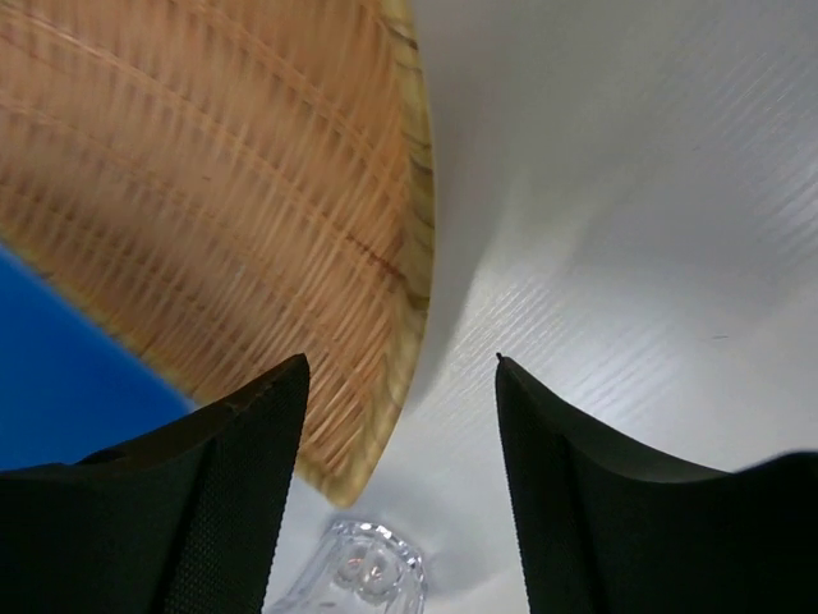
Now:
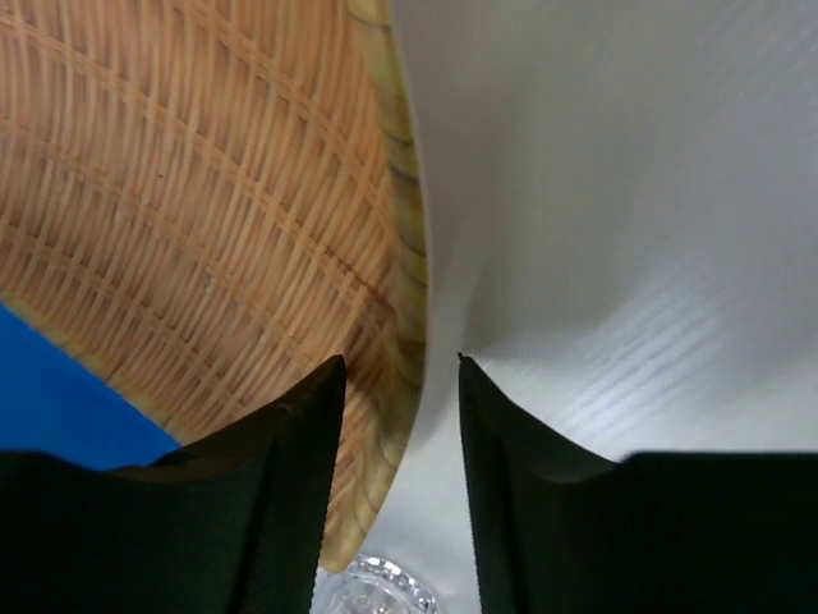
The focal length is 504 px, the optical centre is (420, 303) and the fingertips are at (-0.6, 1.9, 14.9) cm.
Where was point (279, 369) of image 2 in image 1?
[297, 340]
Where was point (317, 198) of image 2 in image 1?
[343, 195]
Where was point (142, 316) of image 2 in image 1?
[175, 299]
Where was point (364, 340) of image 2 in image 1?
[376, 306]
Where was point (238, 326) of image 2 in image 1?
[263, 305]
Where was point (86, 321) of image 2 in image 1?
[124, 303]
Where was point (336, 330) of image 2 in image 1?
[351, 302]
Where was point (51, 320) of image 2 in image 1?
[94, 301]
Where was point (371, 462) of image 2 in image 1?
[379, 406]
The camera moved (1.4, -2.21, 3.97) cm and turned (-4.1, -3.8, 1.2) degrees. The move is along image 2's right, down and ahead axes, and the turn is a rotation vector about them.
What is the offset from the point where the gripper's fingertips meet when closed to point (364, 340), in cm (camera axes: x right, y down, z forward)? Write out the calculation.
In image 1: (376, 306)
Lens distortion: small
Without the rotation = (376, 306) rotated by (4.1, 3.8, -1.2) degrees = (409, 271)
Shift in y = 271 - 340 = -69 px
Pixels from centre = 271 - 303 = -32 px
Depth = (focal length * move down - pixels from centre * move ahead) / shift = (504 * (-2.21) - (-32) * 3.97) / (-69) = (-1113.84 - (-127.04)) / (-69) = -986.8 / (-69) = 14.3 cm
Right of the camera = (x - centre x) * depth / focal length = (364 - 420) * 14.3 / 504 = -1.6 cm
Down from the camera = (y - centre y) * depth / focal length = (340 - 303) * 14.3 / 504 = 1.0 cm
From the fingertips = (right, down, depth) - fingertips = (-1.6, 1.0, 14.3) - (-0.6, 1.9, 14.9) = (-1.0, -0.9, -0.6) cm
Between the fingers? maybe
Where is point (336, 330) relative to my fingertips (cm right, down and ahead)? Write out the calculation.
In image 1: (351, 302)
Lens distortion: small
Without the rotation = (351, 302) rotated by (4.1, 3.8, -1.2) degrees = (384, 267)
Shift in y = 267 - 330 = -63 px
Pixels from centre = 267 - 303 = -36 px
Depth = (focal length * move down - pixels from centre * move ahead) / shift = (504 * (-2.21) - (-36) * 3.97) / (-63) = (-1113.84 - (-142.92)) / (-63) = -970.92 / (-63) = 15.4 cm
Right of the camera = (x - centre x) * depth / focal length = (336 - 420) * 15.4 / 504 = -2.6 cm
Down from the camera = (y - centre y) * depth / focal length = (330 - 303) * 15.4 / 504 = 0.8 cm
From the fingertips = (right, down, depth) - fingertips = (-2.6, 0.8, 15.4) - (-0.6, 1.9, 14.9) = (-2.0, -1.1, 0.5) cm
Between the fingers? maybe
